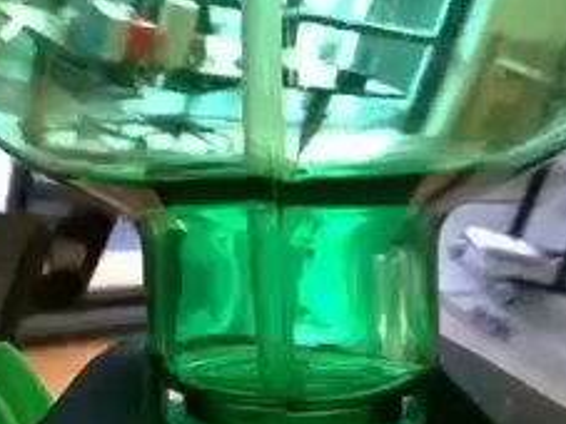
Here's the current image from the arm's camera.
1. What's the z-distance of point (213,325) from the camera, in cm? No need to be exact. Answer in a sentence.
From the lens, point (213,325) is about 9 cm away.
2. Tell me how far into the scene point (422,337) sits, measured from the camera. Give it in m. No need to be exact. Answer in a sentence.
The camera is separated from point (422,337) by 0.09 m.
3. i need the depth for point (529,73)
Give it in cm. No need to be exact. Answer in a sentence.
Measured from the camera, point (529,73) is 8 cm away.
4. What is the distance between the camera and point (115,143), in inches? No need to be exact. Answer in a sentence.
Point (115,143) sits 3 in from the camera.
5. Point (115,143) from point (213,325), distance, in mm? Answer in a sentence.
The straight-line distance between point (115,143) and point (213,325) is 22 mm.
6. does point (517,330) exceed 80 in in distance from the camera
yes
